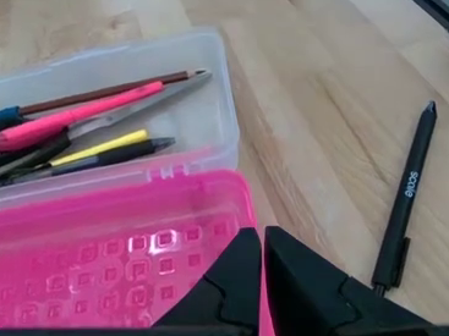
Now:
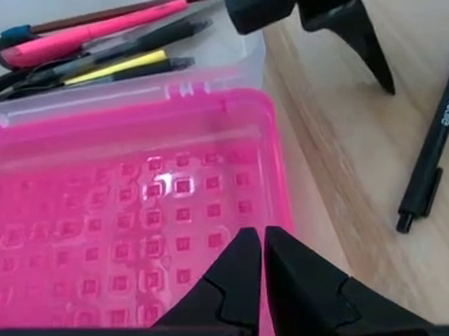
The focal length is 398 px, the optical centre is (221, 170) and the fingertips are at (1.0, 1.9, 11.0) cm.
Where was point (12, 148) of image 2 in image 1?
out of view
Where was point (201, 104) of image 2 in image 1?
[180, 185]
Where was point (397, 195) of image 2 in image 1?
[370, 266]
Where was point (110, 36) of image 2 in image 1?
[94, 117]
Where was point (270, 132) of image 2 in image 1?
[247, 209]
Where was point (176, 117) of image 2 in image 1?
[158, 197]
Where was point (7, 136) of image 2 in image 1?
out of view
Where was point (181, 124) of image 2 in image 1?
[162, 202]
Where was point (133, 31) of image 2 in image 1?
[116, 112]
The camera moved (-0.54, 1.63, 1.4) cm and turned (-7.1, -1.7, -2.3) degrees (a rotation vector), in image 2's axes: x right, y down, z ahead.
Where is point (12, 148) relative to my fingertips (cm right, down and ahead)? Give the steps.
In image 1: out of view, so can't triangulate
Estimated depth ≈ 25.0 cm
Right of the camera = (x − centre x) × depth / focal length = (12 − 221) × 25.0 / 398 = -13.1 cm
Down from the camera = (y − centre y) × depth / focal length = (148 − 170) × 25.0 / 398 = -1.4 cm
From the fingertips = (right, down, depth) − fingertips = (-13.1, -1.4, 25.0) − (1.0, 1.9, 11.0) = (-14.1, -3.3, 14.0) cm
Is that point where the fingertips would close? no
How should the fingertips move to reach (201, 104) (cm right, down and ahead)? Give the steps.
In image 1: (180, 185)
Lens distortion: small
With the camera's turn undone = (180, 185) rotated by (7.1, 1.7, 2.3) degrees = (192, 134)
Shift in y = 134 − 104 = 30 px
Pixels from centre = 134 − 170 = -36 px
Depth = (focal length × move down − pixels from centre × move ahead) / shift = (398 × 1.63 − (-36) × 1.4) / 30 = (648.74 − (-50.4)) / 30 = 699.14 / 30 = 23.3 cm
Right of the camera = (x − centre x) × depth / focal length = (201 − 221) × 23.3 / 398 = -1.2 cm
Down from the camera = (y − centre y) × depth / focal length = (104 − 170) × 23.3 / 398 = -3.9 cm
From the fingertips = (right, down, depth) − fingertips = (-1.2, -3.9, 23.3) − (1.0, 1.9, 11.0) = (-2.2, -5.8, 12.3) cm
Is that point where the fingertips would close? no
